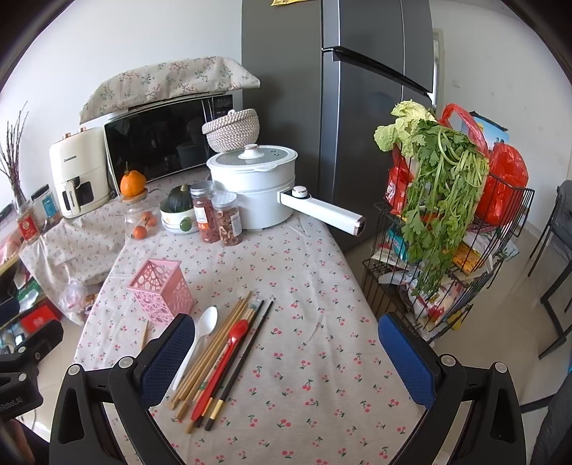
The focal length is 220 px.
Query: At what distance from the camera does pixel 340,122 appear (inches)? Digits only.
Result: 21.8
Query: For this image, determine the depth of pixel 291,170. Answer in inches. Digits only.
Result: 20.4
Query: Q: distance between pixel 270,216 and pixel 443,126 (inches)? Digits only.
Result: 16.9
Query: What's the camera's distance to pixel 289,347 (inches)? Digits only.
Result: 12.5
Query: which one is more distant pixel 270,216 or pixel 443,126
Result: pixel 270,216
